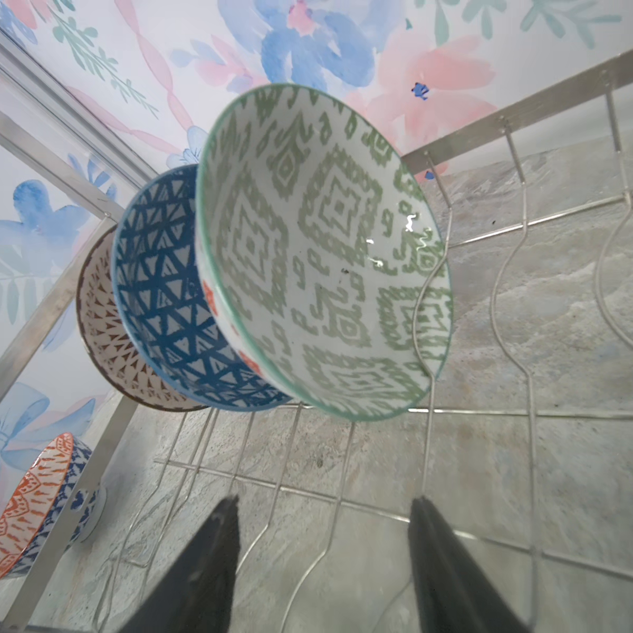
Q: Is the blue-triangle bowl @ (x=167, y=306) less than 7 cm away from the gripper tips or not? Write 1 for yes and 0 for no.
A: 0
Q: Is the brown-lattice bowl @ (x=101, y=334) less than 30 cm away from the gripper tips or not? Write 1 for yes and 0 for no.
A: 1
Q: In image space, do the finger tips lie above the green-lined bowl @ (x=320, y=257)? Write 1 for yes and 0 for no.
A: 0
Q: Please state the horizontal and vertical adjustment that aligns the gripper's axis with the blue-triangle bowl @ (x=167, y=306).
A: 6.3 cm left; 2.5 cm up
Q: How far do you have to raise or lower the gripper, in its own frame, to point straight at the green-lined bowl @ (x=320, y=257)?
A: 4.3 cm up
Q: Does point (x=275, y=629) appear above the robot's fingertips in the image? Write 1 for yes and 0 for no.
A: 0
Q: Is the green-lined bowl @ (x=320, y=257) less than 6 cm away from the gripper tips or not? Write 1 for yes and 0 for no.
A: 0
